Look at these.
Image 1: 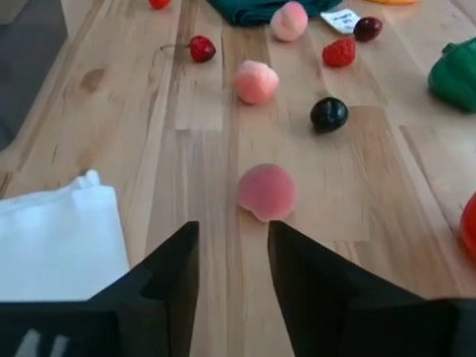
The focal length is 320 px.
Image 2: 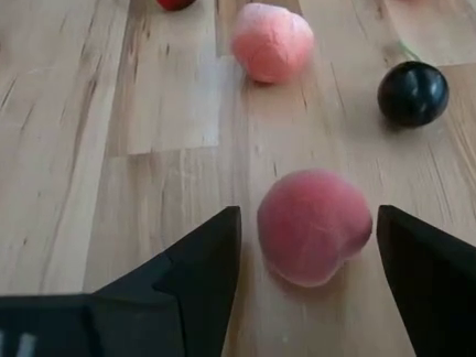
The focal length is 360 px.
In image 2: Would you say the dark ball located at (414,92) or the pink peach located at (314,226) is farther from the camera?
The dark ball
